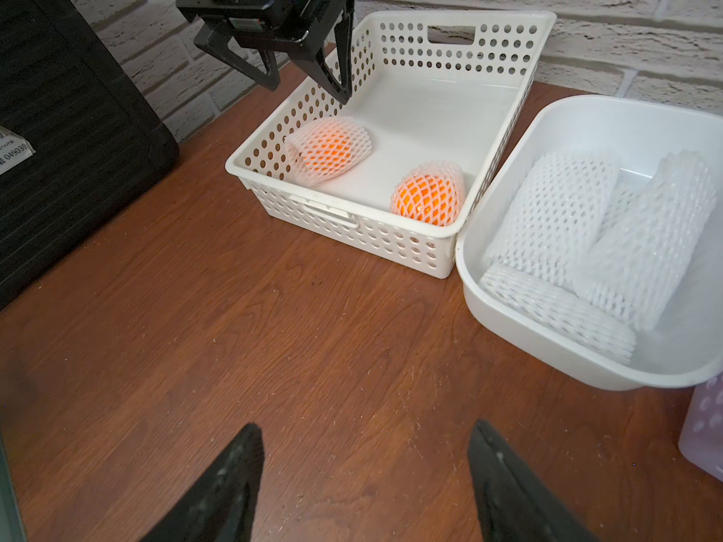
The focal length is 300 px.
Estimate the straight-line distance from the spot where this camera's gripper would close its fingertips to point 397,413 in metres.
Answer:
0.16

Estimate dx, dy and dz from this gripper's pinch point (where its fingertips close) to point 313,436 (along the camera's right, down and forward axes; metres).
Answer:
(-0.040, 0.074, 0.150)

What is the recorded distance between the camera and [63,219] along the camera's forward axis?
0.40 meters

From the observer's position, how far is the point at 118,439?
0.28m

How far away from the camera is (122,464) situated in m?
0.27

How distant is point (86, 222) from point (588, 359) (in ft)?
1.88

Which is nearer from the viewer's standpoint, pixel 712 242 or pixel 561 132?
pixel 712 242

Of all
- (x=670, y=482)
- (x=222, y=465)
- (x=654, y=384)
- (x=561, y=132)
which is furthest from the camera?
(x=561, y=132)

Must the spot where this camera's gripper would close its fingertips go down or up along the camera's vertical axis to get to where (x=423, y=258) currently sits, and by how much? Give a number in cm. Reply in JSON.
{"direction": "up", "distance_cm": 6.0}

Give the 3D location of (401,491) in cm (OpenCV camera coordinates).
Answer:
(2.8, 14.4, 21.6)

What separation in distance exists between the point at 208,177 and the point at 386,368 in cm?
37.4

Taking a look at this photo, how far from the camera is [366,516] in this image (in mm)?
213

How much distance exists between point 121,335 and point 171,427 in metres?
0.13

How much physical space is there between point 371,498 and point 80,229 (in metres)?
0.48

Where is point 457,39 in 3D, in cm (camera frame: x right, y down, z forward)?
(13.6, -30.6, 42.3)

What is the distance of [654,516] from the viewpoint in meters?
0.18

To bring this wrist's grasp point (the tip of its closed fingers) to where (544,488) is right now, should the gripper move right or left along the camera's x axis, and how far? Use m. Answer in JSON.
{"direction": "right", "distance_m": 0.038}

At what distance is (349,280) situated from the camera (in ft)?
1.03

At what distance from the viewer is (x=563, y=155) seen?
0.30 meters

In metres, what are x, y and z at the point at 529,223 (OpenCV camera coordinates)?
(0.151, -0.040, 0.269)

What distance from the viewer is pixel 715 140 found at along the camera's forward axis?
24.9cm

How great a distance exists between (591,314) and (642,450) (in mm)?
87

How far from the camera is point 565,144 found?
30.3 centimetres

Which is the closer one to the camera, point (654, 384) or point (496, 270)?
point (654, 384)

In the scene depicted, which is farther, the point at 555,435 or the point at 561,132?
the point at 561,132

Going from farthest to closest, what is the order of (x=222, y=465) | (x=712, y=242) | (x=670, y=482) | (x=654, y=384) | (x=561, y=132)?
(x=561, y=132) → (x=712, y=242) → (x=670, y=482) → (x=654, y=384) → (x=222, y=465)

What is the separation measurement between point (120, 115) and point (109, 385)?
0.32m
